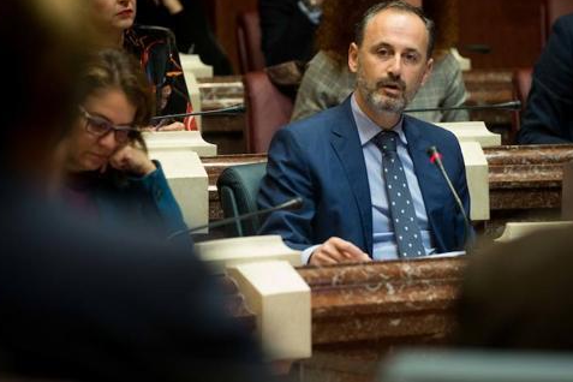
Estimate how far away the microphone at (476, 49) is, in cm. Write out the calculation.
Edge pixels: (460, 48), (491, 49)
True size across the view ≈ 10.2 cm
Size in the image = √((491 - 460)² + (49 - 48)²) = 31 px
Focal length ≈ 3140 px
Depth = focal length · true size / size in the image = 3140 · 10.2 / 31 = 1033.2 cm
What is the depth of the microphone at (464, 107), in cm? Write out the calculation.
Edge pixels: (407, 109), (522, 104)
True size across the view ≈ 28.1 cm
Size in the image = √((522 - 407)² + (109 - 104)²) = 115 px
Depth = focal length · true size / size in the image = 3140 · 28.1 / 115 = 767.3 cm
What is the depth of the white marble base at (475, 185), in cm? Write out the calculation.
Edge pixels: (472, 141), (483, 221)
True size across the view ≈ 18.0 cm
Size in the image = √((483 - 472)² + (221 - 141)²) = 81 px
Depth = focal length · true size / size in the image = 3140 · 18.0 / 81 = 697.8 cm
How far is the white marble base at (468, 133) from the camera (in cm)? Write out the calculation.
Edge pixels: (435, 124), (501, 144)
True size across the view ≈ 16.5 cm
Size in the image = √((501 - 435)² + (144 - 124)²) = 69 px
Depth = focal length · true size / size in the image = 3140 · 16.5 / 69 = 750.9 cm
